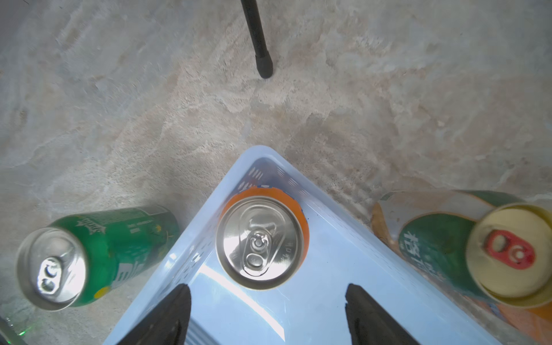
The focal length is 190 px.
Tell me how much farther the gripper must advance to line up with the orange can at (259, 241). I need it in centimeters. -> 3.2 centimeters
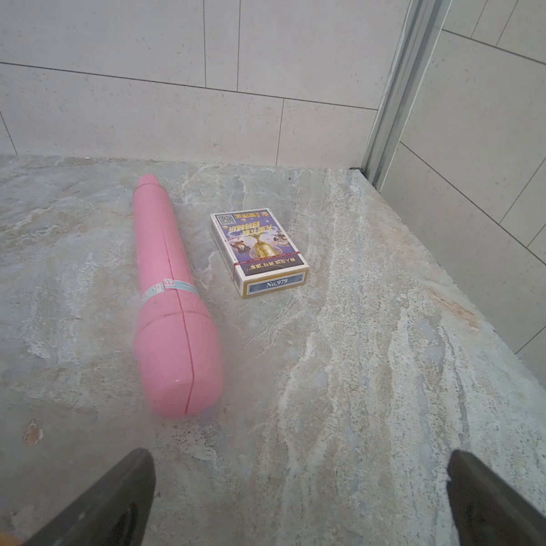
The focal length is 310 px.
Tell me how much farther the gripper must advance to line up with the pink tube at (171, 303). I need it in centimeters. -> 8.8 centimeters
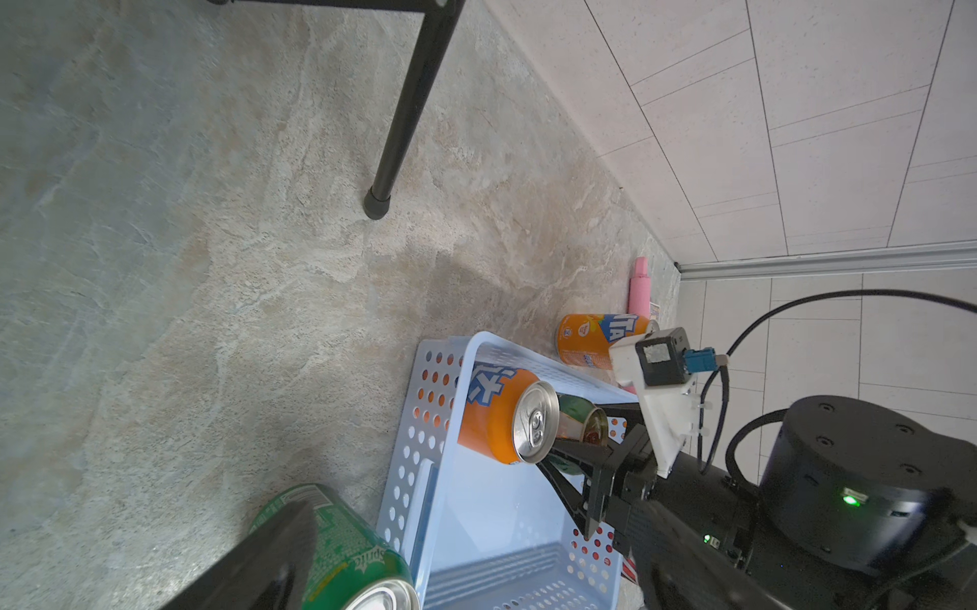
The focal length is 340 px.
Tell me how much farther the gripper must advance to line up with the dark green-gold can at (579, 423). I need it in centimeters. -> 15.9 centimeters
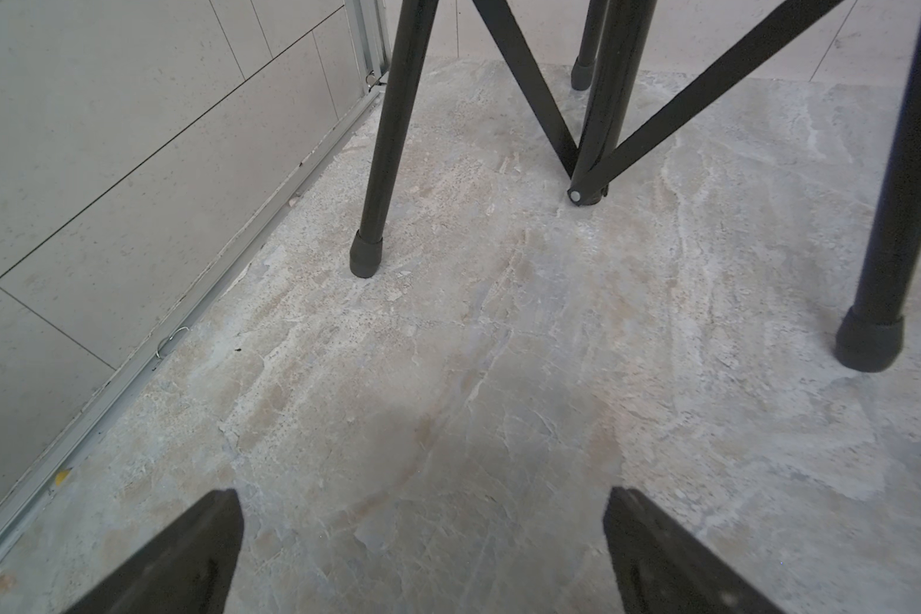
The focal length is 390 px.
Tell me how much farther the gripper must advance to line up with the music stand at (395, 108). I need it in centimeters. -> 12.0 centimeters
